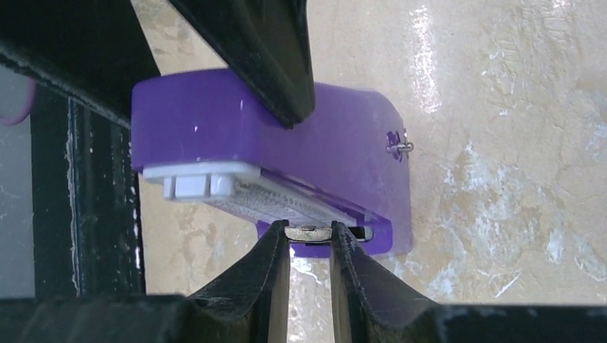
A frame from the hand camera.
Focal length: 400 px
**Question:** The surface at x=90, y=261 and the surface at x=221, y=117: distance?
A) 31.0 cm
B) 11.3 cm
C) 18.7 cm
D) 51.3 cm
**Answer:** A)

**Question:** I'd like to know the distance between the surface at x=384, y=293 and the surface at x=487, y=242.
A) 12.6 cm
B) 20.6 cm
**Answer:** B)

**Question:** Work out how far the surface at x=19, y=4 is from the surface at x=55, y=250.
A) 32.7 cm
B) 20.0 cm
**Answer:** A)

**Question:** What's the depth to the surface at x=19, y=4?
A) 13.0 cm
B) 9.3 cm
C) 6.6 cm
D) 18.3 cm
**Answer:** B)

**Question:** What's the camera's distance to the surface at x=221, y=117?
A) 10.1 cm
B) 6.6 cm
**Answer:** A)

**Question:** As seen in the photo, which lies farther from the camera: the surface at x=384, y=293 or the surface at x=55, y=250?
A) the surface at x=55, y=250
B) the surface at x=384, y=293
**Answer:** A)

